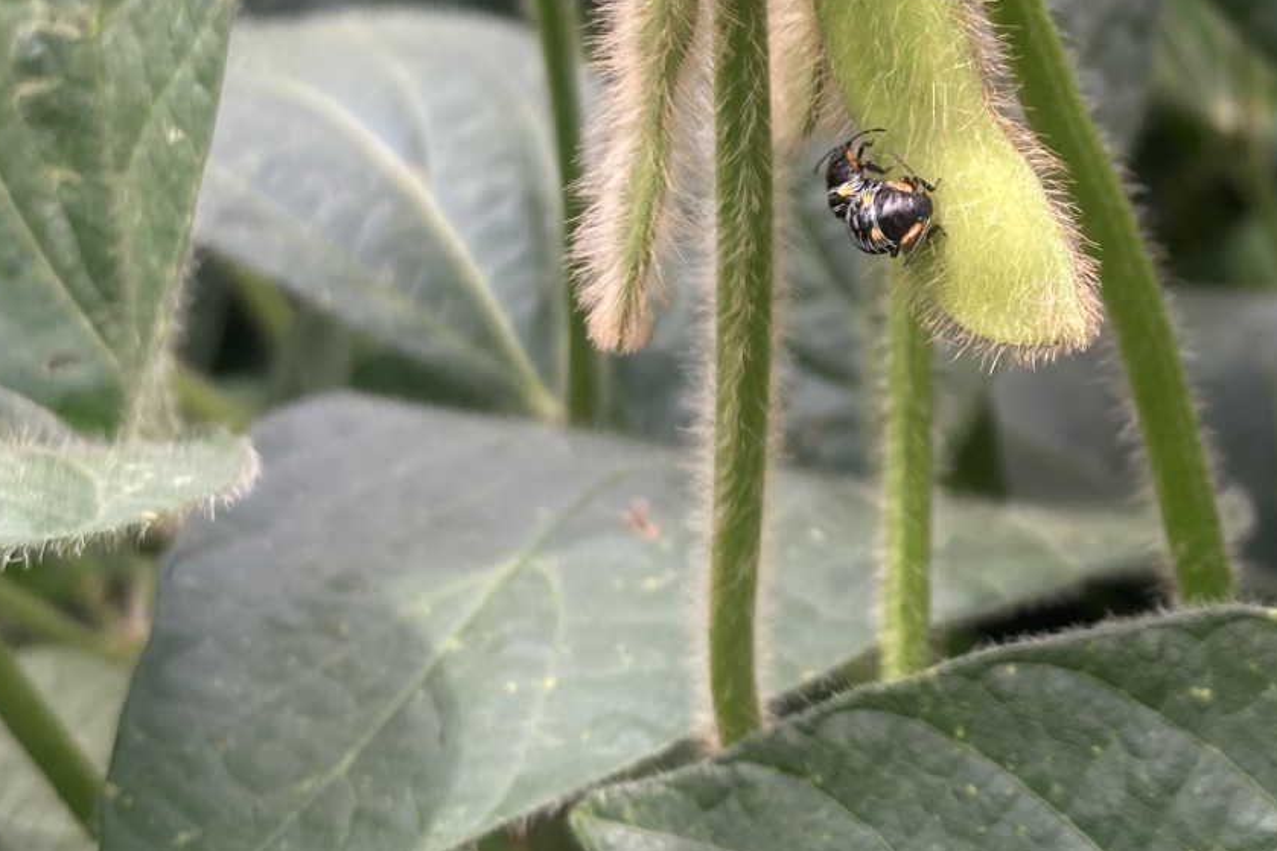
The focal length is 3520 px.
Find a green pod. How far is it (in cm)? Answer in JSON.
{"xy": [915, 20], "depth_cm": 22.4}
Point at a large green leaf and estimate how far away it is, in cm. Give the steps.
Location: (458, 652)
Edge pixels: (117, 775), (1134, 519)
Span in pixels = √((1134 − 117)² + (775 − 519)²) = 1049 px
Physical span ≈ 8.5 cm
Depth = focal length × physical span ÷ span in pixels = 3520 × 8.5 ÷ 1049 = 28.5 cm
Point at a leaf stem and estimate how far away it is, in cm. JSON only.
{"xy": [741, 230], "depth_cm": 23.6}
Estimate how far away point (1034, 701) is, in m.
0.247
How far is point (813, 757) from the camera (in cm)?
24.4
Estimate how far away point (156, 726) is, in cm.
27.1
